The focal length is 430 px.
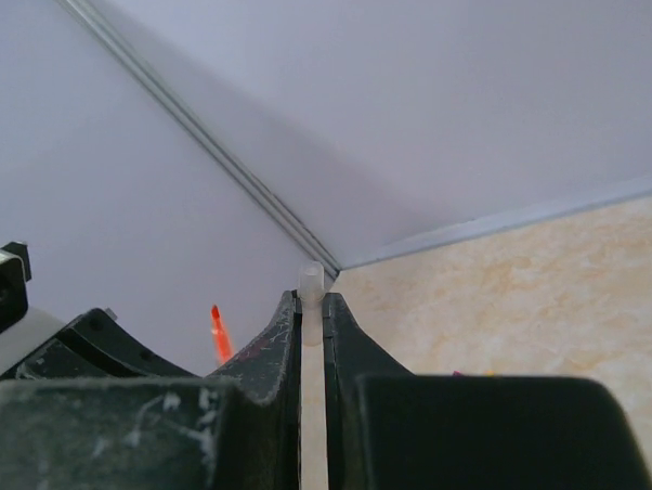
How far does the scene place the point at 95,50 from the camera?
827 mm

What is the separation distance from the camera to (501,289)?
0.587 m

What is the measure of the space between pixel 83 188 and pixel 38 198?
73 mm

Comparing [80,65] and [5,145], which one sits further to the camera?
[80,65]

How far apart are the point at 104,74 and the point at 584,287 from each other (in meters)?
0.895

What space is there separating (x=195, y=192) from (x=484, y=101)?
0.584 m

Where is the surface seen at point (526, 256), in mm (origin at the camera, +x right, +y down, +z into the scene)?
(288, 16, 602)

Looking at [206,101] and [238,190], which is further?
[238,190]

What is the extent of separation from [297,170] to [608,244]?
57.2 cm

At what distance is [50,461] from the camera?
30 mm

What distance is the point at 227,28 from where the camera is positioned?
2.347ft

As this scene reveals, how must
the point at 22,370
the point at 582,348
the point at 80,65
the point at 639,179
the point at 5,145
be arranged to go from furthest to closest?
the point at 80,65 > the point at 5,145 > the point at 639,179 > the point at 582,348 > the point at 22,370

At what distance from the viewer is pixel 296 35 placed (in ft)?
2.175

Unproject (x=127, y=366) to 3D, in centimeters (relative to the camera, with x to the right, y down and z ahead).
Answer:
(-10.4, 6.4, 22.0)

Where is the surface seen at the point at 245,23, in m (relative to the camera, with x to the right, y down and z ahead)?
(-0.131, -0.360, 0.692)

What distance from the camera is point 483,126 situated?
619 millimetres

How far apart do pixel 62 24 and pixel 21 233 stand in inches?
16.20

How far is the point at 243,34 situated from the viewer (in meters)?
0.710

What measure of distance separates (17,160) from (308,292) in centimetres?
77.9

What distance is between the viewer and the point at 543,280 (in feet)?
1.789

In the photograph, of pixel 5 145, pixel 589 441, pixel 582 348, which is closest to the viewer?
pixel 589 441

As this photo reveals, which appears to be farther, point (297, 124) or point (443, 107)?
point (297, 124)

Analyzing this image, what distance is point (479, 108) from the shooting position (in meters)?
0.604
